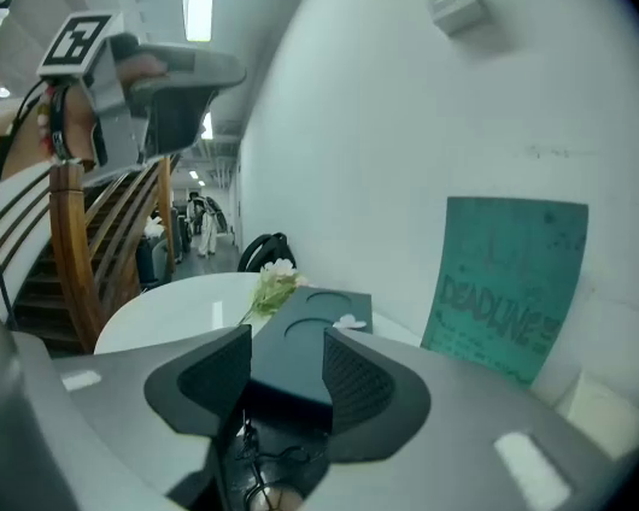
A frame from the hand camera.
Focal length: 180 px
> Which object, pixel (257,170) or pixel (270,81), has more distance to the camera? Tell me briefly.
Farther: pixel (257,170)
> Compute the depth of pixel (302,131) in camera coordinates. Answer in inches. Round it. Tell me briefly.
Estimated at 26 inches.
> How long would a straight line from pixel (382,188) to pixel (302,131) be in inches? Round it. Tell me briefly.
About 20 inches, straight-line.
> From pixel (270,81), how far is pixel (317,111) in inches? Round it. Tell me briefly.
Estimated: 36 inches.
